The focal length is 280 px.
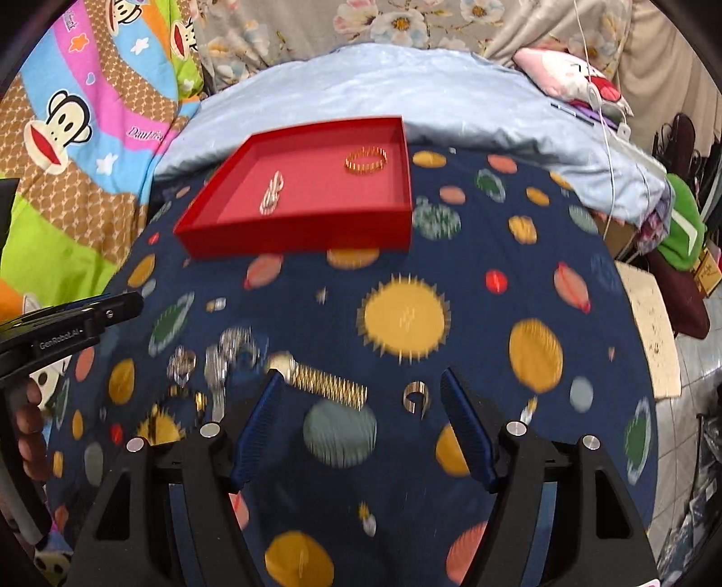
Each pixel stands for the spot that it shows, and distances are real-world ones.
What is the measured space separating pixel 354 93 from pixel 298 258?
461 mm

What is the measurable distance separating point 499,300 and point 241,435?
0.691 feet

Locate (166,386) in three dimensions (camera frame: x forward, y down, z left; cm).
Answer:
(19.7, 7.4, 17.5)

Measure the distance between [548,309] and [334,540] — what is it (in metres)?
0.24

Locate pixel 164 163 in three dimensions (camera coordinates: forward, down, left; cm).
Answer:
(41.0, -28.6, 40.2)

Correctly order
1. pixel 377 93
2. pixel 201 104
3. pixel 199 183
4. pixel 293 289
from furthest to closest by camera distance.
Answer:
pixel 201 104
pixel 377 93
pixel 199 183
pixel 293 289

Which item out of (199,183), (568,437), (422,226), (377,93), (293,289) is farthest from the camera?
(377,93)

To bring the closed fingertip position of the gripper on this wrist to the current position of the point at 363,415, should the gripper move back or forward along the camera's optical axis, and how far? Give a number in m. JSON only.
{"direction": "forward", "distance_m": 0.047}

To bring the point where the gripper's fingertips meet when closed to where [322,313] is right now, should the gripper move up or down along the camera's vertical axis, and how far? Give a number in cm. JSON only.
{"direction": "up", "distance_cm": 2.9}

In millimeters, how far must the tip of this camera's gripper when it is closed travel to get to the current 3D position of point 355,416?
61

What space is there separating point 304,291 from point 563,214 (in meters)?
0.32

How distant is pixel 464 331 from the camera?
201 mm

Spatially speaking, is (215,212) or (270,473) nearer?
(270,473)

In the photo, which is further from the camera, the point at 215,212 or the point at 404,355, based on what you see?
the point at 215,212

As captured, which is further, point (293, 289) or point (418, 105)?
point (418, 105)

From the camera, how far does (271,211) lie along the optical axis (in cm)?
30.9

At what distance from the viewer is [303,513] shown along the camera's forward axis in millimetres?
141

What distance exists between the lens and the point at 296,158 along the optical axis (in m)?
0.38

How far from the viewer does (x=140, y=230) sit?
1.267ft

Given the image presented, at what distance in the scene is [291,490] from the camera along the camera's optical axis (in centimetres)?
15.0

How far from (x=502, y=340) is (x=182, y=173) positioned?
59.0 cm

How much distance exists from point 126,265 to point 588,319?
57.5cm

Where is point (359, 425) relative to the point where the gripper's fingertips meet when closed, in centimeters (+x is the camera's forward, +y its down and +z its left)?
(4.3, 4.3, 0.3)

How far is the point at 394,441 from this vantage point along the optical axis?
0.539ft

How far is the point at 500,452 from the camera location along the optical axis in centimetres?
6.6

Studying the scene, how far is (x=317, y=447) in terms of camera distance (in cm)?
16.6

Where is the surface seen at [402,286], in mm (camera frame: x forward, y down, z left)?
(230, -15, -33)
